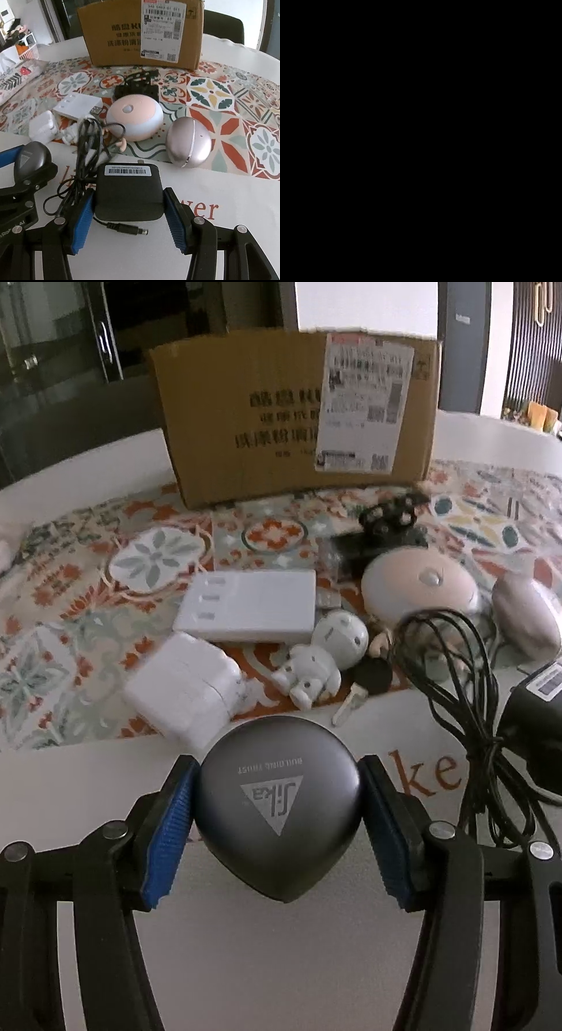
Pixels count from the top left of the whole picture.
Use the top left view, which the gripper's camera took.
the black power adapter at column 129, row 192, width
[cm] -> 4.8
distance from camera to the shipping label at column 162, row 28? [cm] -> 19.4
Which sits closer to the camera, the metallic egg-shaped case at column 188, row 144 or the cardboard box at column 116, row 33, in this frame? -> metallic egg-shaped case
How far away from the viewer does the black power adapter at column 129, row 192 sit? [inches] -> 4.2
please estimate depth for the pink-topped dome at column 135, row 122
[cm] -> 16.5
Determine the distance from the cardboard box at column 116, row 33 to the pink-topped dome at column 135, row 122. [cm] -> 20.8
